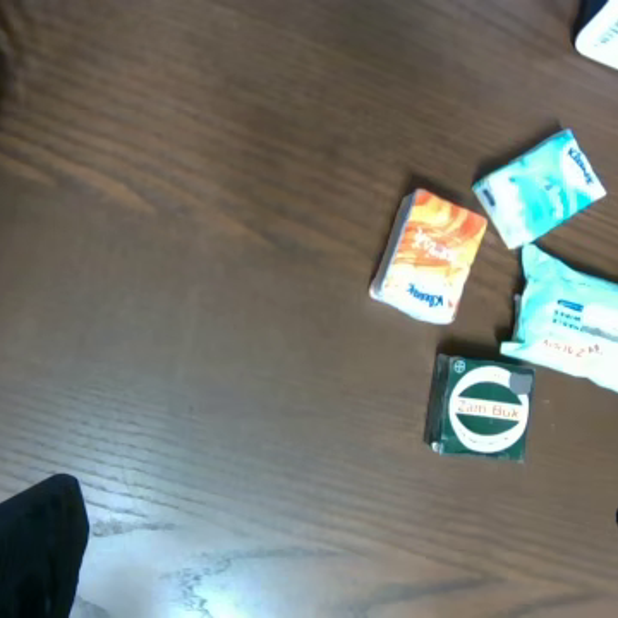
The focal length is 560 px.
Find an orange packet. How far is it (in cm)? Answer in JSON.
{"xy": [436, 234], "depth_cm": 35.1}
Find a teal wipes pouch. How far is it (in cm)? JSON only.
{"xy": [593, 327], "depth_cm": 36.9}
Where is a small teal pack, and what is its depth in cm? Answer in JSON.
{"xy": [543, 187], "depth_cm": 36.8}
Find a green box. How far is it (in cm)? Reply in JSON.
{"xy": [483, 388], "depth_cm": 36.0}
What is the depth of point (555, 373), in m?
0.400
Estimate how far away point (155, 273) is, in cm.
34.1
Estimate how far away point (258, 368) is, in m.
0.353
